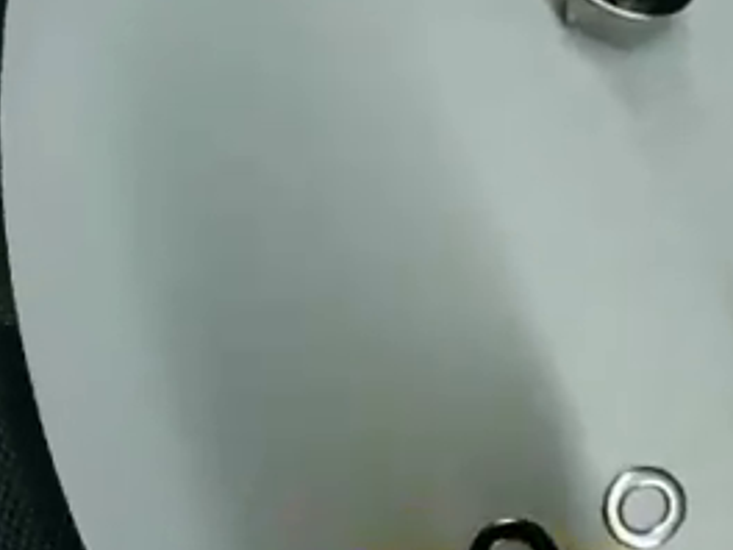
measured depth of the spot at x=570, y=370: 12 cm
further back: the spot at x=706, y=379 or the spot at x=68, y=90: the spot at x=68, y=90
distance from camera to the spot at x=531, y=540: 12 cm
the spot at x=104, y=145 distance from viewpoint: 16 cm
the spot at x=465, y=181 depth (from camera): 14 cm
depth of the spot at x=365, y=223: 14 cm
